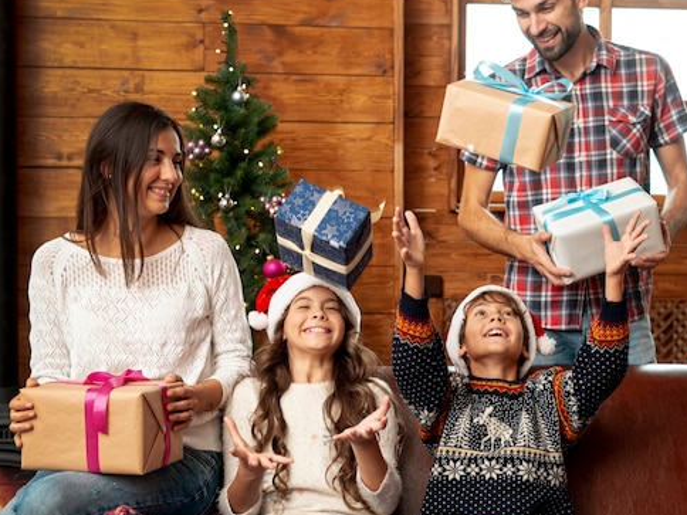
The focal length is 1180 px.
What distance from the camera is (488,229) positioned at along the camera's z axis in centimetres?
266

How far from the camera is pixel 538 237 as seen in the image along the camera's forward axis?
240 cm

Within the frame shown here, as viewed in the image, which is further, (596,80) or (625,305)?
(596,80)

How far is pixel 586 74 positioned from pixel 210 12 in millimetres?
1800

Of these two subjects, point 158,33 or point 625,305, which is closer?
point 625,305

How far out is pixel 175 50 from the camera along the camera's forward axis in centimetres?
409

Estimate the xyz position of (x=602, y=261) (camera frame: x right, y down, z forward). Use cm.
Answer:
(52, 1, 235)

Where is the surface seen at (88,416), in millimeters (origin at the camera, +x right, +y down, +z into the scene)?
(-420, 262, 1965)

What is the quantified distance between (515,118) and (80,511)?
1059 mm

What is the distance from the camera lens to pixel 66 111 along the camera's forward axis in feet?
13.3

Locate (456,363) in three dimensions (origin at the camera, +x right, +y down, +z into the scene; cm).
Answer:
(23, 21, 236)

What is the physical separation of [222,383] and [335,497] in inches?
12.2

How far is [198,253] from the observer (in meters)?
2.36

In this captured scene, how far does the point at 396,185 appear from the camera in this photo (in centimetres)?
412

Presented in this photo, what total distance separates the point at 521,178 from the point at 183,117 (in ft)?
5.59

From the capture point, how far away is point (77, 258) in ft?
7.66

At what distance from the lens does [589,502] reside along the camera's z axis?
7.50ft

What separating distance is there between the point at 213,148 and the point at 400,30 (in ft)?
2.90

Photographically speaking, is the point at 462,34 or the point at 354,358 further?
the point at 462,34

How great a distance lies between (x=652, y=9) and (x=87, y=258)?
2.78 meters

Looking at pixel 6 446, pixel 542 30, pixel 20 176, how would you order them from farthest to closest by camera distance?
pixel 20 176 > pixel 6 446 > pixel 542 30

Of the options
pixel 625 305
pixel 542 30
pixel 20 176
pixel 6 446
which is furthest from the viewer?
pixel 20 176

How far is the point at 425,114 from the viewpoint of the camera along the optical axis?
422 centimetres
